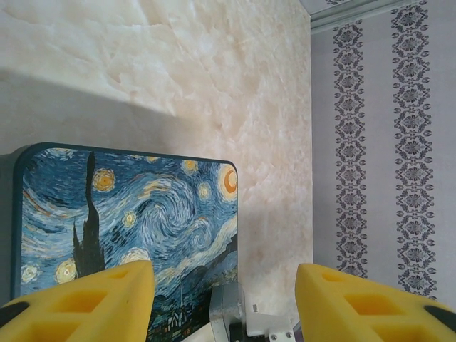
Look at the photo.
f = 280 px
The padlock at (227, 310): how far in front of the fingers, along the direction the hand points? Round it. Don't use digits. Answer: six centimetres
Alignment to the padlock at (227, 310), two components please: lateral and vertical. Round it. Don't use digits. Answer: right: zero centimetres / down: nine centimetres
